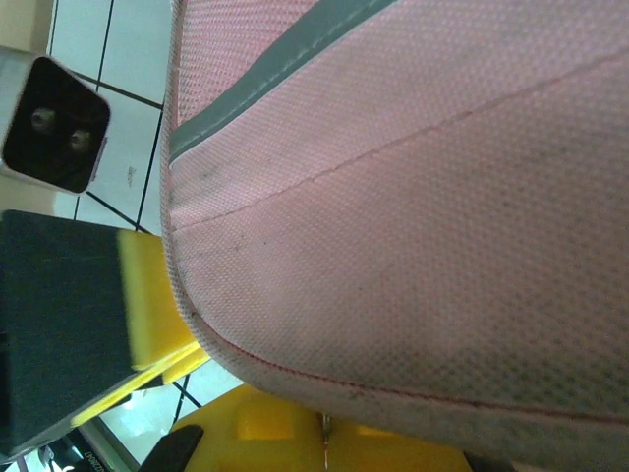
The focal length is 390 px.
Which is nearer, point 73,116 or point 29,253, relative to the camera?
point 29,253

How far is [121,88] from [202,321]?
32.0 cm

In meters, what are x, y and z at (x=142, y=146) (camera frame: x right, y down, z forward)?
(-0.141, -0.078, 0.319)

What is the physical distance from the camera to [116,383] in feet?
0.299

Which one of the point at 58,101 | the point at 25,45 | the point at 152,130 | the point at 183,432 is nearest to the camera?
the point at 183,432

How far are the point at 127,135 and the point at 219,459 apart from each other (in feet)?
1.093

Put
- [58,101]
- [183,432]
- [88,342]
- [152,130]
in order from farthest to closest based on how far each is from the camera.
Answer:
[152,130] > [58,101] > [88,342] > [183,432]

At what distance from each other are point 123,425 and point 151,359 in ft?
1.066

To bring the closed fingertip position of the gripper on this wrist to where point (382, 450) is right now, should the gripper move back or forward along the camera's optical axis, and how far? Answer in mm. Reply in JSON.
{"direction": "back", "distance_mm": 35}

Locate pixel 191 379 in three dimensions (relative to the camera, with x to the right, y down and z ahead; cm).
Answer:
(-9.5, 10.7, 29.9)

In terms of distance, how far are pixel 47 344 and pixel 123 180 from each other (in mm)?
276

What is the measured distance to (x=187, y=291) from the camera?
0.300 feet

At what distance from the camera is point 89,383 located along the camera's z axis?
0.299 feet

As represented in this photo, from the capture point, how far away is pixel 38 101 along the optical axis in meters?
0.138

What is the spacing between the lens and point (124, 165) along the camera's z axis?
0.335 metres

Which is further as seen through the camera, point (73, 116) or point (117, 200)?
point (117, 200)

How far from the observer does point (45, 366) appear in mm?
92

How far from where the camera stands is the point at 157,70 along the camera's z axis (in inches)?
12.02

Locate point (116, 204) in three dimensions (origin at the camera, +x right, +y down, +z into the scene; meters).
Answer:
(-0.176, -0.032, 0.344)

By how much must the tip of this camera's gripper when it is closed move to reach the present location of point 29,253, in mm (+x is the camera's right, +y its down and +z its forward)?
(-73, -31, 2)

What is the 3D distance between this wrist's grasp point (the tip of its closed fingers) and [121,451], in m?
0.356

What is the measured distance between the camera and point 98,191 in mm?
359

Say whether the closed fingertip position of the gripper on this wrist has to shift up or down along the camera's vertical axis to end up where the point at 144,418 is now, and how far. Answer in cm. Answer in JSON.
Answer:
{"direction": "down", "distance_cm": 12.0}

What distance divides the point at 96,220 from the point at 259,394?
13.88 inches

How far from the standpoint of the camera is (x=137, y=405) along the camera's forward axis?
0.338 meters

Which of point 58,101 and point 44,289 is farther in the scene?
point 58,101
